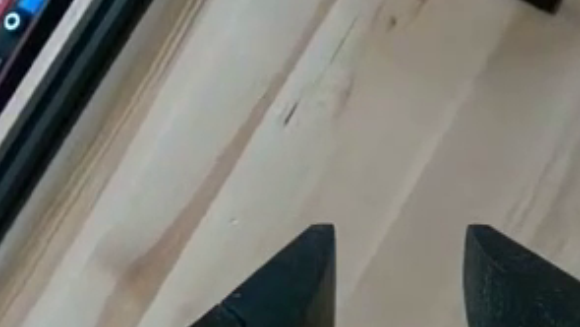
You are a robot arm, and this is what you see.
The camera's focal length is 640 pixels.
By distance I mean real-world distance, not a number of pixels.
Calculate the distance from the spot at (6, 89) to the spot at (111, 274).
Around 69.3 cm.
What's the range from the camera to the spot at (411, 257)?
Around 31.4 cm.
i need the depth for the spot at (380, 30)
Around 33.6 cm.
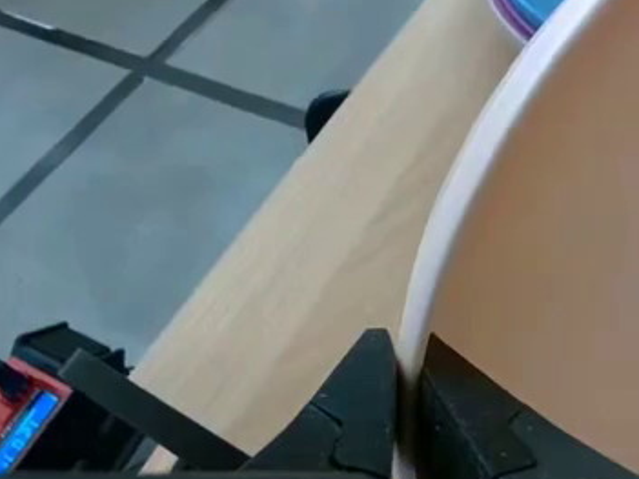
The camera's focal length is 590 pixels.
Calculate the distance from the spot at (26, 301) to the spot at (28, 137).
Around 60.4 cm.
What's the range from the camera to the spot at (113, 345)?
Around 138.3 cm.
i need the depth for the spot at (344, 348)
Around 21.7 cm.
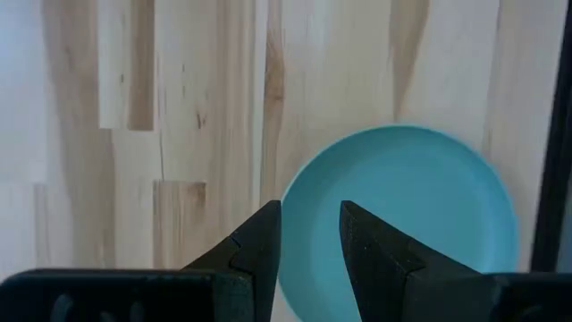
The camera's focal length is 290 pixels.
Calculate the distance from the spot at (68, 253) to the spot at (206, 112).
Around 17.0 cm.
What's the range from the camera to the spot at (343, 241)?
Around 9.8 cm.
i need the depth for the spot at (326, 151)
Around 22.4 cm.
